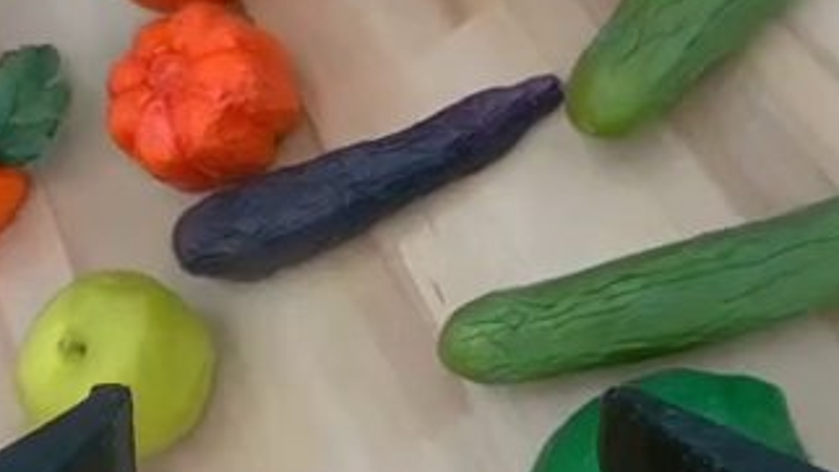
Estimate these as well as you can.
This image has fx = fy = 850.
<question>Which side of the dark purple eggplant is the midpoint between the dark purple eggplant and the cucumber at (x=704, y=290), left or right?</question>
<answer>Right.</answer>
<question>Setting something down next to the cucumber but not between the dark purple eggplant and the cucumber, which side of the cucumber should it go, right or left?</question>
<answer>Right.</answer>
